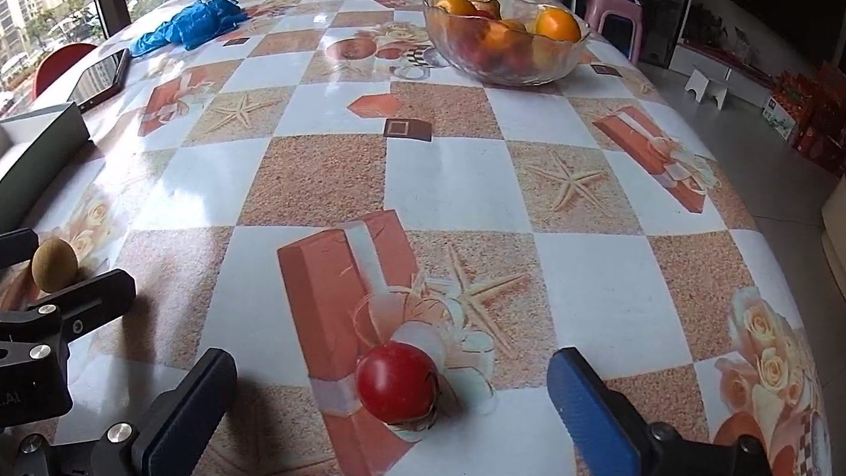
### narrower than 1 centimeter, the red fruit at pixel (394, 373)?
no

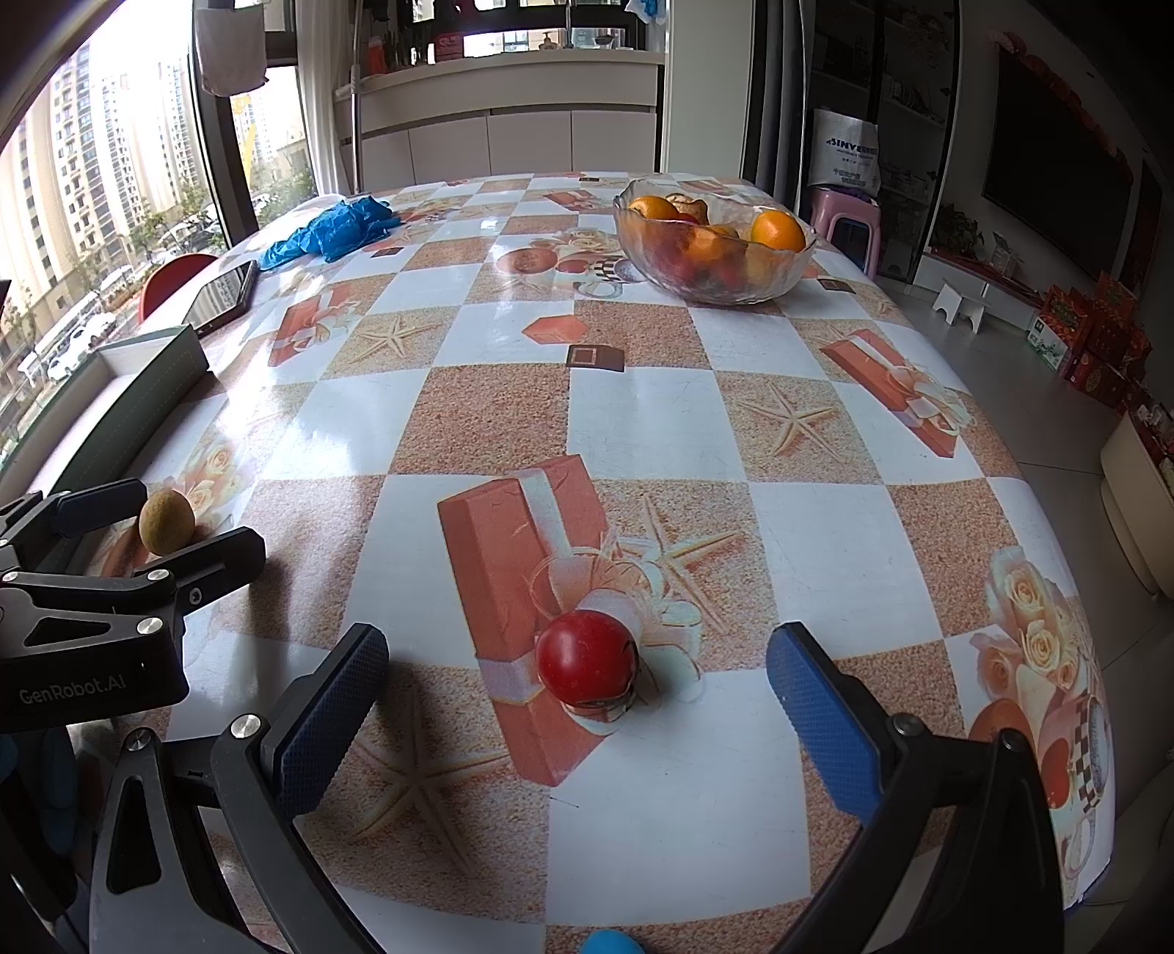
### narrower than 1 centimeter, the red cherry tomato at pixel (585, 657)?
no

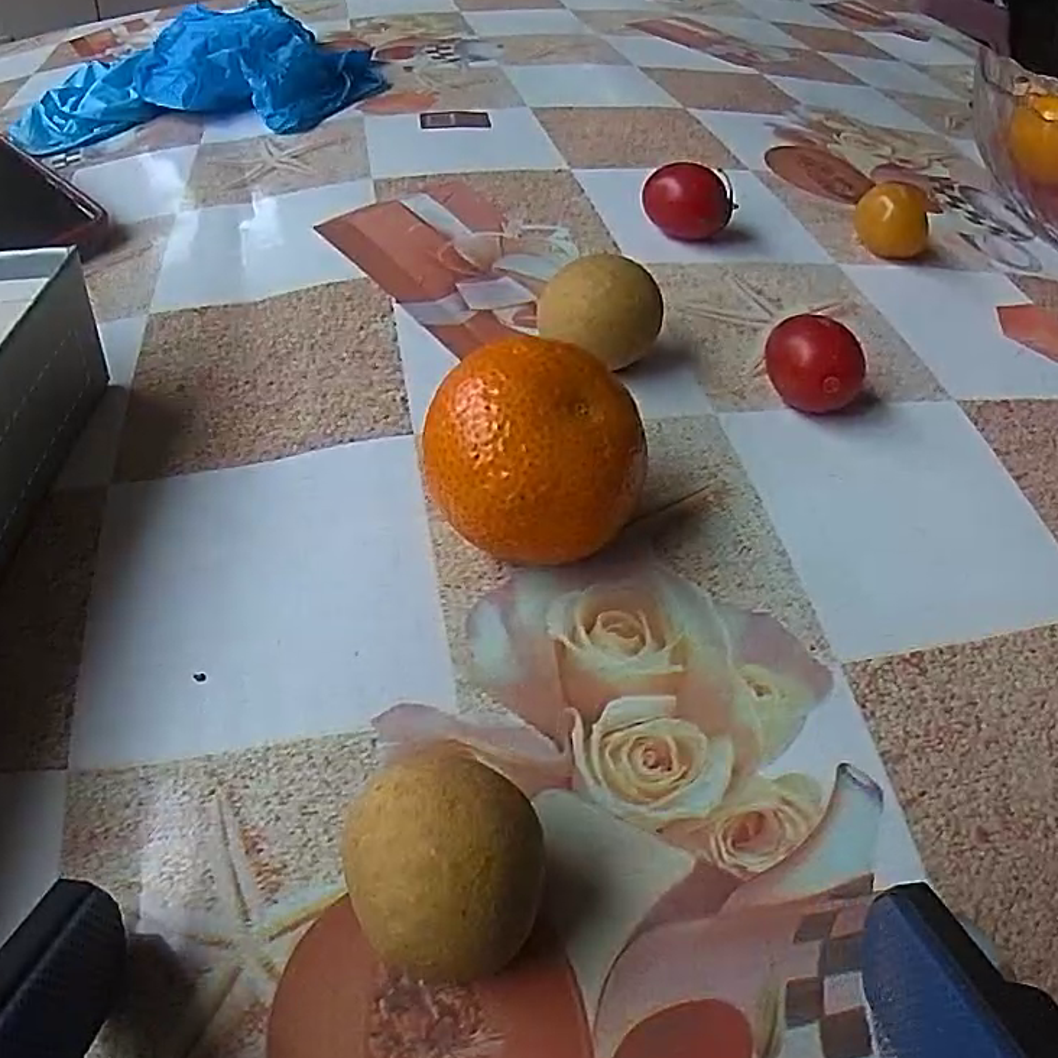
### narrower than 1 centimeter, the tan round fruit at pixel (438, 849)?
no

